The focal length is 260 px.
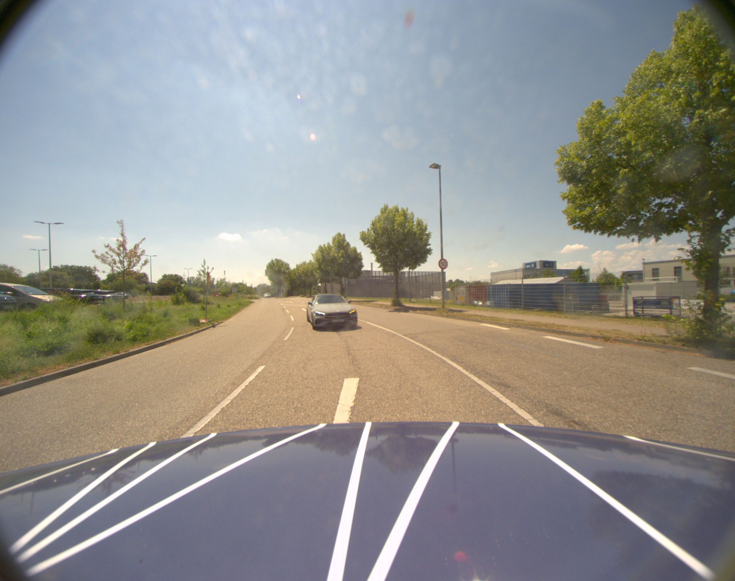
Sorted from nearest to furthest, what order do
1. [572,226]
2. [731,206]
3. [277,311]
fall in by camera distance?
[731,206], [572,226], [277,311]

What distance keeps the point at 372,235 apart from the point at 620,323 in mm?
14540

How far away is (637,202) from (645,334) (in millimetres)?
4811

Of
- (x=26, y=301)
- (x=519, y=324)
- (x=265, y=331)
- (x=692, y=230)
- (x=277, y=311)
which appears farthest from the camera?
(x=277, y=311)

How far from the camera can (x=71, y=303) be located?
1335cm

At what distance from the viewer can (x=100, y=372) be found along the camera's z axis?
19.6ft

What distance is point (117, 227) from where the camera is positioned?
12.1m

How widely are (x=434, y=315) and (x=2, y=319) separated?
58.7 feet

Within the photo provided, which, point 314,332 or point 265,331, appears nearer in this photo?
point 314,332

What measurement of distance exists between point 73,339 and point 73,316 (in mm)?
5725

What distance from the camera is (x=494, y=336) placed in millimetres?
8324

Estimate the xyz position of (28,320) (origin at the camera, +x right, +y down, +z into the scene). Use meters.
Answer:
(-11.72, 0.93, 8.88)

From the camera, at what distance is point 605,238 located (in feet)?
26.1

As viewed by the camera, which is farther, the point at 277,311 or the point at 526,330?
the point at 277,311

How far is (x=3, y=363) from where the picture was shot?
17.8 ft

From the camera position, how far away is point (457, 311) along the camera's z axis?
55.5 feet

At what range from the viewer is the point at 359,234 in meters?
19.6

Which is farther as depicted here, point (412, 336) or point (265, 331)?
point (265, 331)

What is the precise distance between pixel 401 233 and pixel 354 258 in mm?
16074

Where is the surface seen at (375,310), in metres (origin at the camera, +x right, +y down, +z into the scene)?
(0.51, 1.28, 19.31)

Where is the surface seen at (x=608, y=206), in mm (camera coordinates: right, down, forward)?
(6540, -2366, 7059)

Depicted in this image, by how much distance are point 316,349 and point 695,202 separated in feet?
32.2

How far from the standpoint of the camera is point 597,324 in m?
10.5
